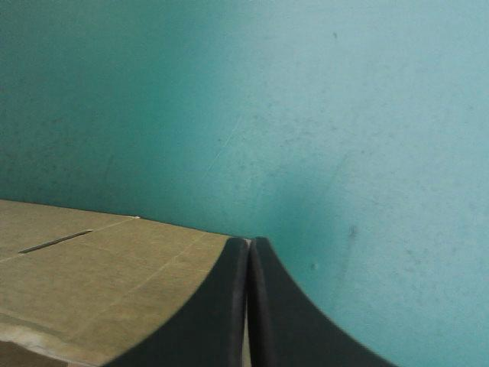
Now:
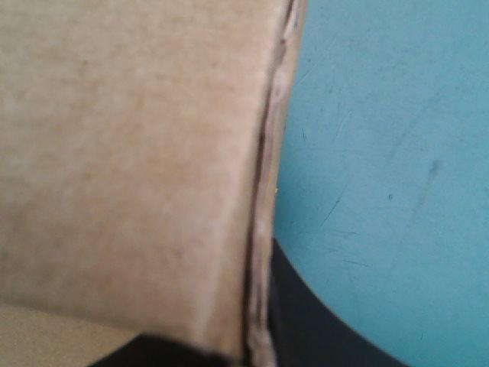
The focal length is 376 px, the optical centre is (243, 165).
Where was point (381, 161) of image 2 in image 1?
[299, 231]
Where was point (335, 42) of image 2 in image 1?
[241, 122]
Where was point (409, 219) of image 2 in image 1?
[335, 287]
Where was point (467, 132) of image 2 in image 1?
[380, 194]
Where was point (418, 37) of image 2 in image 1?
[318, 108]
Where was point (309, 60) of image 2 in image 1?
[219, 141]
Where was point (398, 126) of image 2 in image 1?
[311, 195]
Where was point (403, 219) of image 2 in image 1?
[328, 287]
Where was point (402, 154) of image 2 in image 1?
[318, 222]
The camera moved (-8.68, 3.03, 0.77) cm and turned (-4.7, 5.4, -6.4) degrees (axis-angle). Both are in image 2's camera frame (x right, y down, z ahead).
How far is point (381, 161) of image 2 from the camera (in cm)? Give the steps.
Same point in image 1: (299, 231)
Lens distortion: small
With the camera's turn undone = (299, 231) rotated by (4.7, -5.4, 6.4) degrees = (257, 203)
Parallax in x = 257 − 381 = -124 px
Pixels from centre = 257 − 243 = 14 px
Depth = (focal length × move right − pixels from centre × move ahead) ÷ parallax = (376 × (-8.68) − 14 × 0.77) ÷ (-124) = (-3263.68 − 10.78) ÷ (-124) = -3274.46 ÷ (-124) = 26.4 cm
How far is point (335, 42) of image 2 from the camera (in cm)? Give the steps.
Same point in image 1: (241, 122)
Lens distortion: small
With the camera's turn undone = (241, 122) rotated by (4.7, -5.4, 6.4) degrees = (212, 88)
Parallax in x = 212 − 335 = -123 px
Pixels from centre = 212 − 243 = -31 px
Depth = (focal length × move right − pixels from centre × move ahead) ÷ parallax = (376 × (-8.68) − (-31) × 0.77) ÷ (-123) = (-3263.68 − (-23.87)) ÷ (-123) = -3239.81 ÷ (-123) = 26.3 cm
